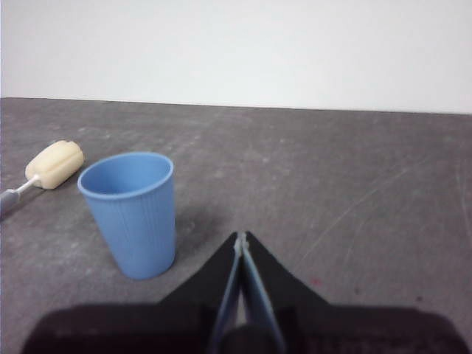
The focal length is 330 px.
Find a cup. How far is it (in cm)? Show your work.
Pixel: (120, 184)
Edge pixels: (115, 156), (170, 264)
Apparent size = √((170 - 115)² + (264 - 156)²) = 121 px
True size ≈ 11.9 cm
Distance from the camera = focal length · true size / apparent size = 330 · 11.9 / 121 = 32.5 cm
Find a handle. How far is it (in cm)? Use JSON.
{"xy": [9, 197], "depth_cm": 43.0}
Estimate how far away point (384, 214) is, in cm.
40.0
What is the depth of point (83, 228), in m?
0.405
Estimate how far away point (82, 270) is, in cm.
34.2
